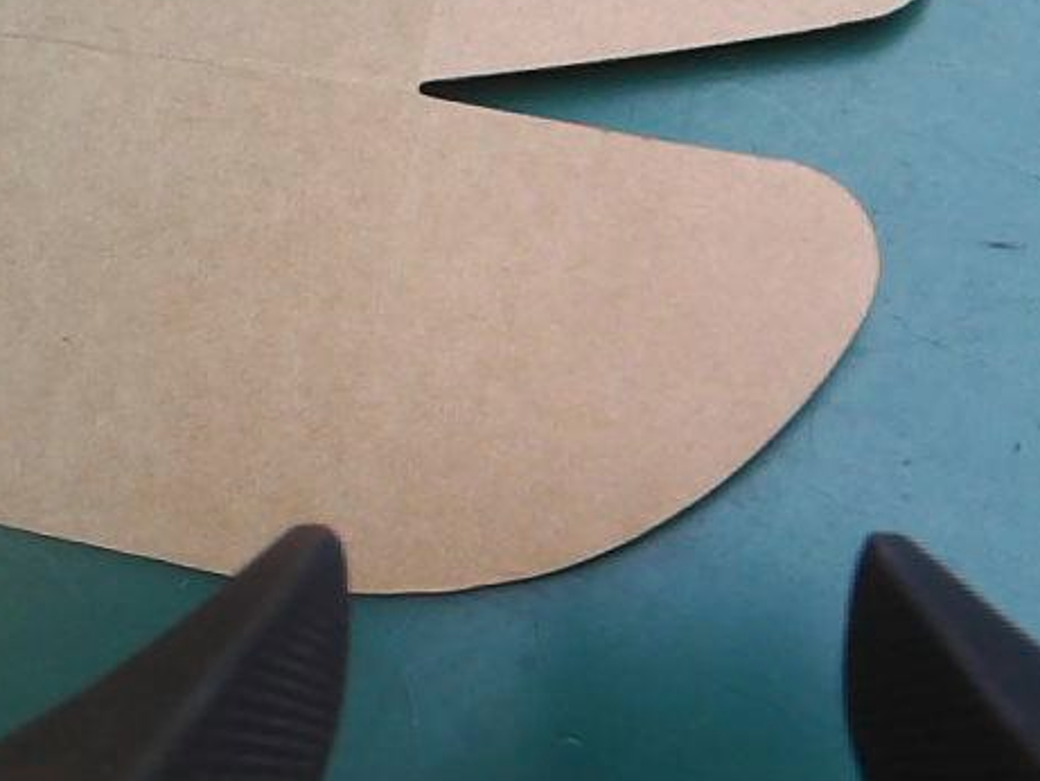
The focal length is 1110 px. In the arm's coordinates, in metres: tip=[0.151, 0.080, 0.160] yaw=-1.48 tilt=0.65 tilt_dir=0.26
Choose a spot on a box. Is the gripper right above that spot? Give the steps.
Box: at (319, 278)
Spot straight below the gripper: (643, 620)
Offset right in the image ~ -0.065 m
Offset up in the image ~ 0.064 m
Image right, in the arm's axes = (cos(yaw), sin(yaw)) = (cos(-1.48), sin(-1.48)) = (0.091, -0.996)
Image up, in the arm's axes = (-sin(yaw), cos(yaw)) = (0.996, 0.091)
Move = offset right * image right + offset up * image up = -0.065 * (0.091, -0.996) + 0.064 * (0.996, 0.091) = (0.058, 0.071) m
New position = tip + move = (0.151, 0.080) + (0.058, 0.071) = (0.209, 0.151) m
Distance to move = sqrt(0.058**2 + 0.071**2) = 0.092 m
Lined up (within 0.02 m)? 0.092 >= 0.02, so no
